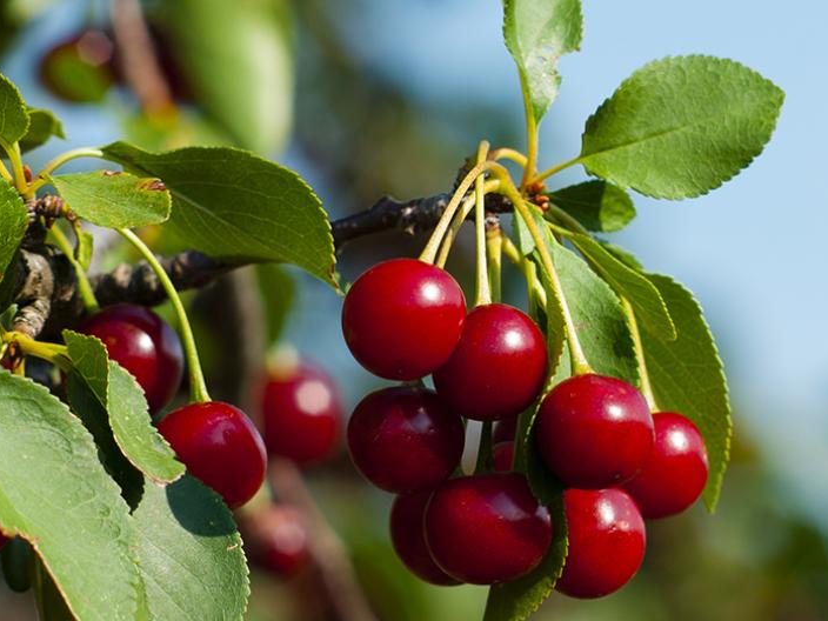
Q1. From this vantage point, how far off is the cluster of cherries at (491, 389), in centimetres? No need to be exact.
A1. 29 cm

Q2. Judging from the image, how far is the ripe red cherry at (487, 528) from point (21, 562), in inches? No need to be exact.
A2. 3 in

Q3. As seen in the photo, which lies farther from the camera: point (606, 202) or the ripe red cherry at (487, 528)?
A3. point (606, 202)

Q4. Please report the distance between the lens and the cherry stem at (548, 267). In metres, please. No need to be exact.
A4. 0.30 m

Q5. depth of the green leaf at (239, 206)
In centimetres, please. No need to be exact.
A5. 31 cm

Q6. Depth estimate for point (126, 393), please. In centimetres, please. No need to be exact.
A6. 29 cm

